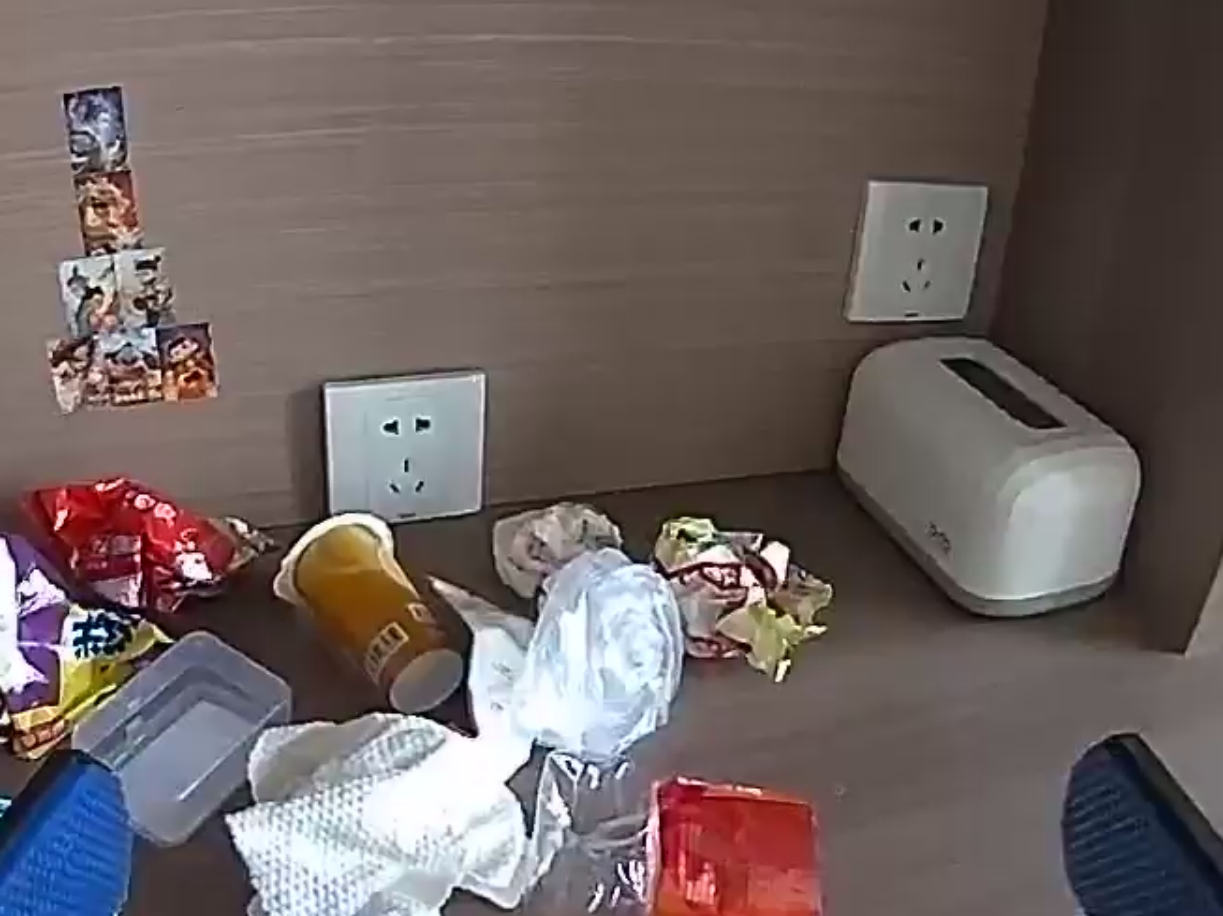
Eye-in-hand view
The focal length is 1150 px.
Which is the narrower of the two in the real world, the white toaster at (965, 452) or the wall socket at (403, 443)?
wall socket
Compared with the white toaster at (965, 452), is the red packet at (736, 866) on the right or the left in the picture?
left
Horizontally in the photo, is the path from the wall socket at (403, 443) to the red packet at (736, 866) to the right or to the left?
right
